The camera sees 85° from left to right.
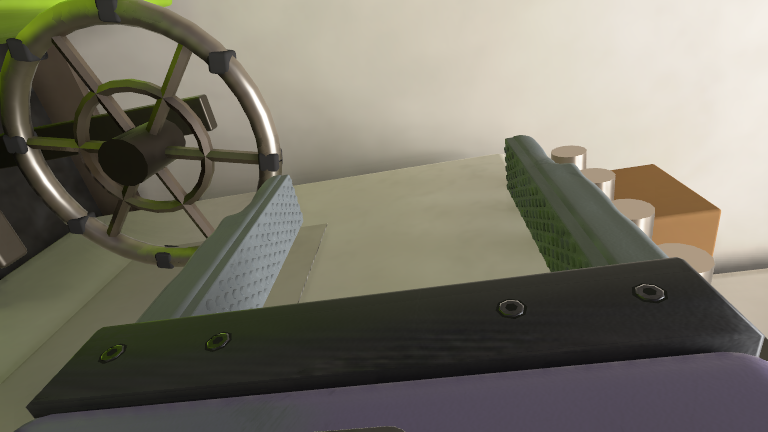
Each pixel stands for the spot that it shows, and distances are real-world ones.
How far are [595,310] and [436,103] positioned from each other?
75.0 cm

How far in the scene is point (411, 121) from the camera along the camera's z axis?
795mm

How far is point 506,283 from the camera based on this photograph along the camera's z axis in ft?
0.239

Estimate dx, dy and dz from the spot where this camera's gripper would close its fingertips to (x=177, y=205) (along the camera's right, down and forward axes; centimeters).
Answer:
(-21.1, 0.5, 23.3)

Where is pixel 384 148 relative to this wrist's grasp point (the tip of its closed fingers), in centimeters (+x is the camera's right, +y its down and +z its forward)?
(-0.5, -11.7, 63.7)

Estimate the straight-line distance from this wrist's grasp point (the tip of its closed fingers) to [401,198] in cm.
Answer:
46.8

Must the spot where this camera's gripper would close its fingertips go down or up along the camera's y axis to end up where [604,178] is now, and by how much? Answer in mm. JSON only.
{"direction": "up", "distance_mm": 27}

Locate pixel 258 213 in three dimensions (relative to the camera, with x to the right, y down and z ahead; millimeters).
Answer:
(-45, -1, 152)

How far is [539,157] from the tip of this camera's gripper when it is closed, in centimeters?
6.2

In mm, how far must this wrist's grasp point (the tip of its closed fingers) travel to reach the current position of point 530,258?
313

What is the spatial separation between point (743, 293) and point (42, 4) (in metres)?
1.168

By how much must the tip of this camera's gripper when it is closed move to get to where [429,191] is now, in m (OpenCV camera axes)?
(0.065, -0.023, 0.471)

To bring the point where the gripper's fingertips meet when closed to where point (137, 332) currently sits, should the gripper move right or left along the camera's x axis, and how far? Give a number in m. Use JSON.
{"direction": "left", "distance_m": 0.054}

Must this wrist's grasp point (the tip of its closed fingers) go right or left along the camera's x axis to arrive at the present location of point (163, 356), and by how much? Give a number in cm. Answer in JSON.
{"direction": "left", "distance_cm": 4.5}

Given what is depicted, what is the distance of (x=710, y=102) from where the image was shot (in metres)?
0.749

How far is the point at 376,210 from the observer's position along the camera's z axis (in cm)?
63.1

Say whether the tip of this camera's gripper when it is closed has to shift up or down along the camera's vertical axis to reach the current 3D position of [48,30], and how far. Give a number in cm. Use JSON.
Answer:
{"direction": "up", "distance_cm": 13.7}

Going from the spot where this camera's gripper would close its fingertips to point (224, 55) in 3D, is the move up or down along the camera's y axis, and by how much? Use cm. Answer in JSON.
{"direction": "up", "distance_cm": 11.7}

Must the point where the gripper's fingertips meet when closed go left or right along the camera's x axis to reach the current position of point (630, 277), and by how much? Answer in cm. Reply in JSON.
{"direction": "right", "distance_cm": 3.4}

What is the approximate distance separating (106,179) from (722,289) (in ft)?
3.432
